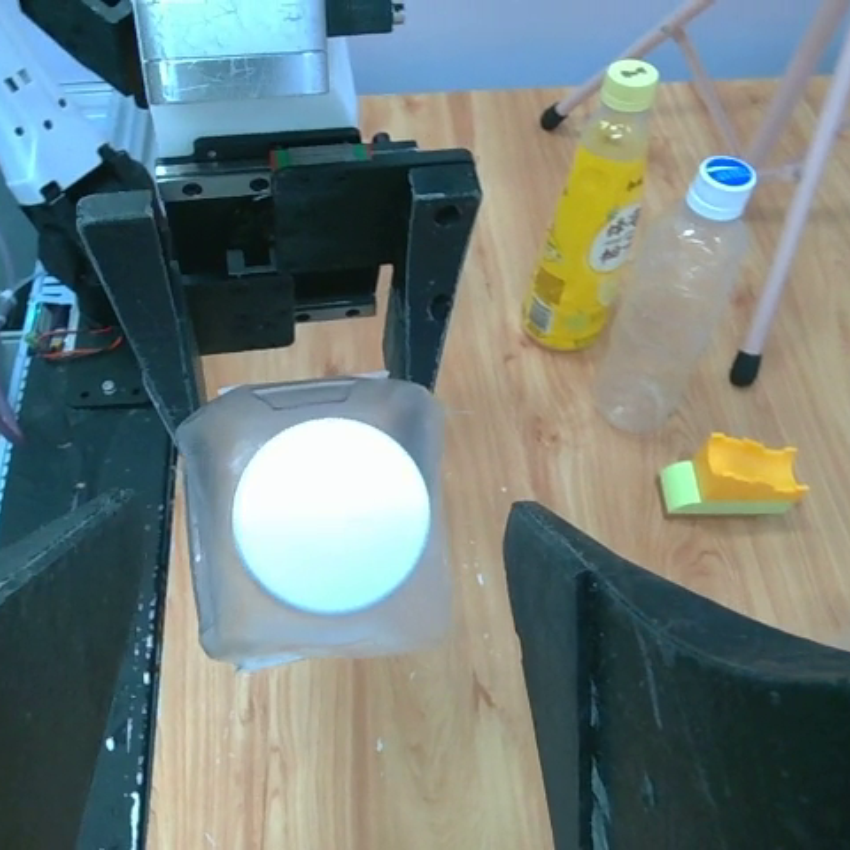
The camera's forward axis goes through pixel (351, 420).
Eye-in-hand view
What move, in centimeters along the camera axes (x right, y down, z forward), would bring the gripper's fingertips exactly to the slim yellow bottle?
16.5, -11.6, 38.8
